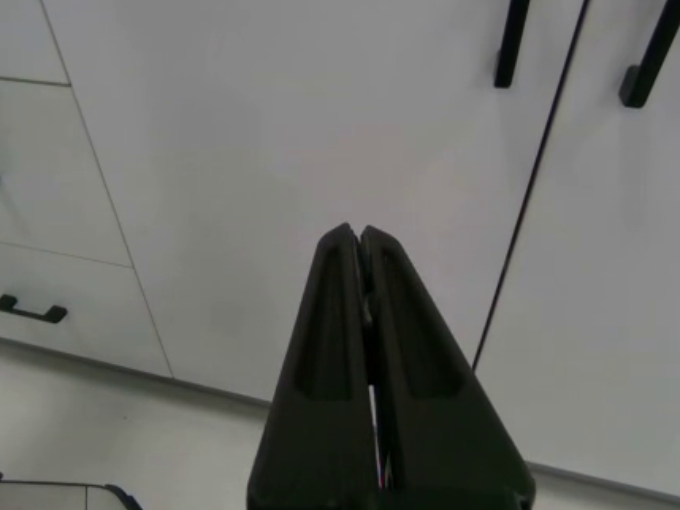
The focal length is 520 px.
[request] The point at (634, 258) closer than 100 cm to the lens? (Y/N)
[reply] Y
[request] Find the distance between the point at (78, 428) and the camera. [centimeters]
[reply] 77.1 cm
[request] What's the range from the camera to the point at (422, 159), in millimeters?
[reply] 386 mm
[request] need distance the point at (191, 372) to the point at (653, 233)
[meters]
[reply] 0.559 m
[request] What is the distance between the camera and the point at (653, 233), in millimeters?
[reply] 374 mm
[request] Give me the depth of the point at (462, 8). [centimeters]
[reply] 31.3 cm
